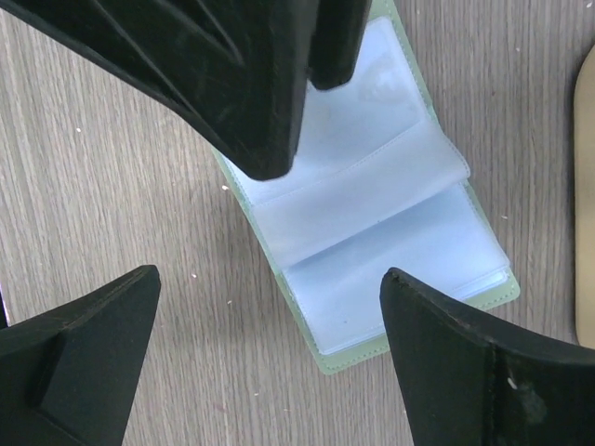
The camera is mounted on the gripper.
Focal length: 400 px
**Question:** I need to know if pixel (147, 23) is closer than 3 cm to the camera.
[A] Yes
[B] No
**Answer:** [B] No

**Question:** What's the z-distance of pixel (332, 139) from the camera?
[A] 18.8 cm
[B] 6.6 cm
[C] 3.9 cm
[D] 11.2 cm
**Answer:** [A] 18.8 cm

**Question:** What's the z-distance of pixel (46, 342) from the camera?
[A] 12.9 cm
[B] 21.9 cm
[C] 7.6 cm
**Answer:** [C] 7.6 cm

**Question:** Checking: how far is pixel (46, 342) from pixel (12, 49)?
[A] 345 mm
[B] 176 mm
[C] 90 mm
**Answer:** [B] 176 mm

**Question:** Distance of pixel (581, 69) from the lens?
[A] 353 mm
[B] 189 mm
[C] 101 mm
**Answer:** [B] 189 mm

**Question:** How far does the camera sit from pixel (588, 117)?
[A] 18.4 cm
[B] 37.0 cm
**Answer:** [A] 18.4 cm

